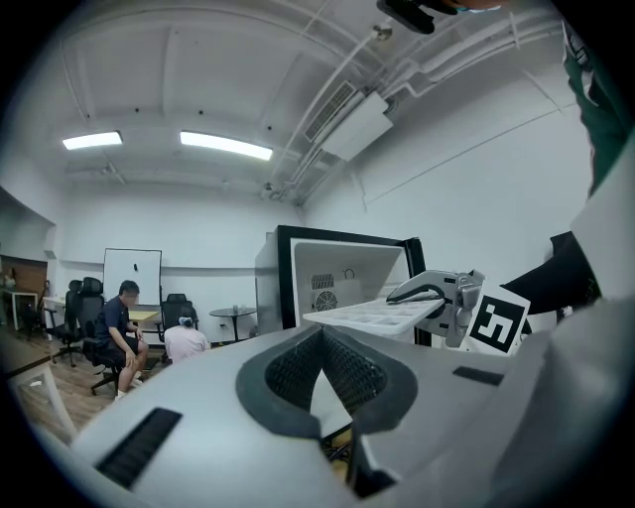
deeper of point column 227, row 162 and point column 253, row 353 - Point column 227, row 162.
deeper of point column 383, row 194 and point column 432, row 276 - Point column 383, row 194.
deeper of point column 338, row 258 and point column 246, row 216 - Point column 246, row 216.
